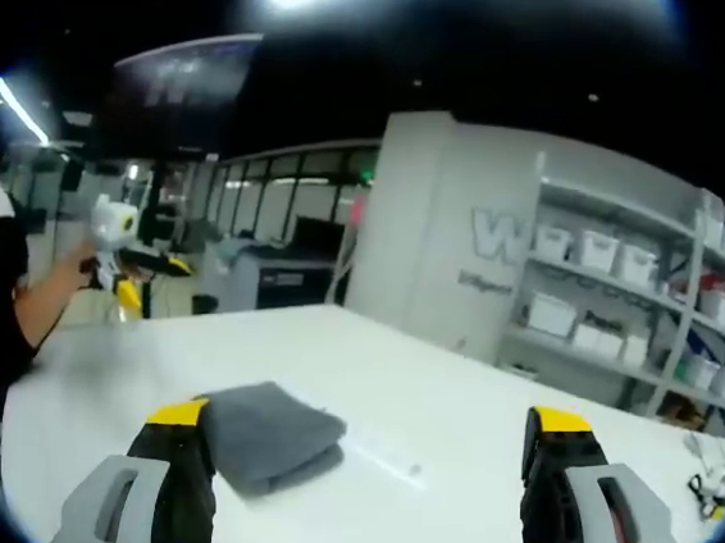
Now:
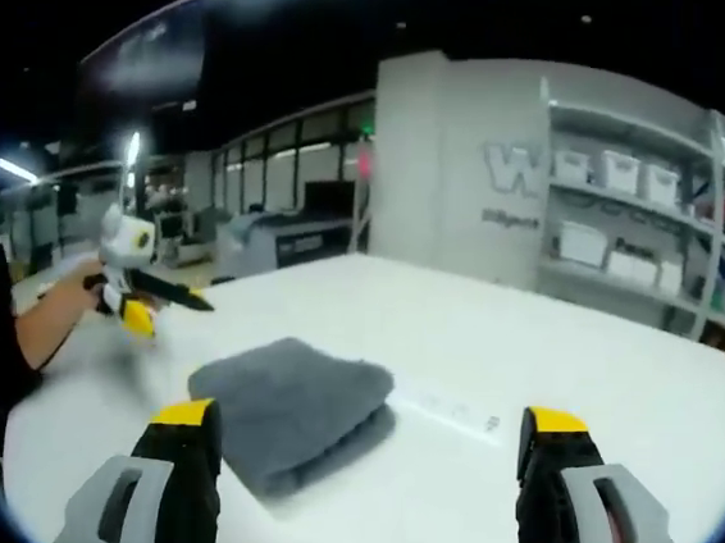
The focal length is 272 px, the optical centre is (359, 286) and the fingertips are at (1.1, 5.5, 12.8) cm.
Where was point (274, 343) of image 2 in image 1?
[256, 384]
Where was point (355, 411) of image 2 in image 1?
[315, 445]
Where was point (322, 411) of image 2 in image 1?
[291, 440]
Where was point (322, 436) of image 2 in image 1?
[291, 458]
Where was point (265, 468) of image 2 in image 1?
[249, 474]
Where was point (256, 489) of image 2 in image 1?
[242, 489]
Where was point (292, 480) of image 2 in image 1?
[267, 487]
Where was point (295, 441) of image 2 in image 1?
[271, 458]
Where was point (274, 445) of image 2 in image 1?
[256, 458]
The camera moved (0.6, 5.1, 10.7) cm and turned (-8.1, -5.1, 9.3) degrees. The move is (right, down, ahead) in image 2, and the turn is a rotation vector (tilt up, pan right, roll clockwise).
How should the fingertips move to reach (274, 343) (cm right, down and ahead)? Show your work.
Match in image 1: (256, 384)
Lens distortion: too large to triangulate
Depth by eye: about 35.9 cm
Right of the camera: about -11.8 cm
Down from the camera: about 7.9 cm
From the fingertips = (right, down, depth) - fingertips = (-11.8, 7.9, 35.9) - (1.1, 5.5, 12.8) = (-12.9, 2.4, 23.1) cm
Is that point where the fingertips would close? no
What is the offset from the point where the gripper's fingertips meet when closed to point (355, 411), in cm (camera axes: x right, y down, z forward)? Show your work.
Match in image 1: (315, 445)
Lens distortion: too large to triangulate
Depth by eye: about 25.1 cm
Right of the camera: about -0.5 cm
Down from the camera: about 12.5 cm
From the fingertips = (right, down, depth) - fingertips = (-0.5, 12.5, 25.1) - (1.1, 5.5, 12.8) = (-1.6, 7.0, 12.3) cm
Is that point where the fingertips would close? no
